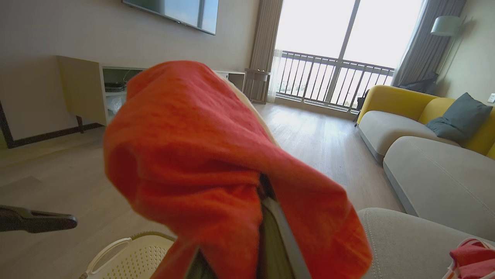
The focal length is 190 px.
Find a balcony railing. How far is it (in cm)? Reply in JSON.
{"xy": [322, 80], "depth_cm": 348.2}
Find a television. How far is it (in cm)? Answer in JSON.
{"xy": [193, 12], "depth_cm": 191.2}
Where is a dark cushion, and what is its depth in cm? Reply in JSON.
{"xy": [454, 127], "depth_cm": 137.8}
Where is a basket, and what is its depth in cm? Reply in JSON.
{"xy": [128, 260], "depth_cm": 50.5}
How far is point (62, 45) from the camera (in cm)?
112.3
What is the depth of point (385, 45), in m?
2.98
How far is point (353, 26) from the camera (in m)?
3.13
